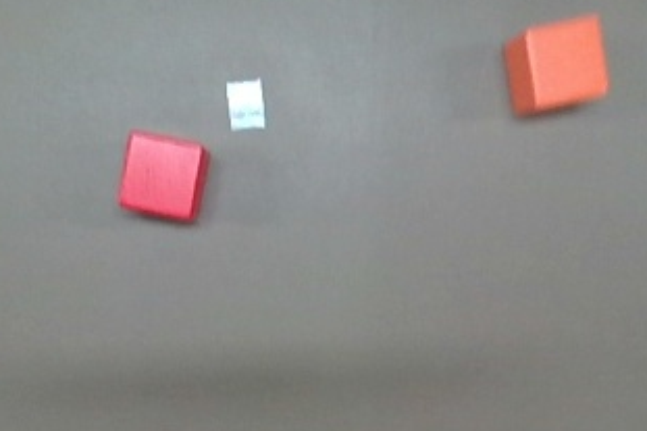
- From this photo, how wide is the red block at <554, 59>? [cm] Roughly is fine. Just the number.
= 6
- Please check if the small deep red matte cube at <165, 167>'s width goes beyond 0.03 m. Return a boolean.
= True
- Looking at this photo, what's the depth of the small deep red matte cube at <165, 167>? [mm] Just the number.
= 519
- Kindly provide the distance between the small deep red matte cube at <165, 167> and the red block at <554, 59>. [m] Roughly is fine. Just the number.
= 0.26
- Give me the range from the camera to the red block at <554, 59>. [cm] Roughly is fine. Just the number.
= 52
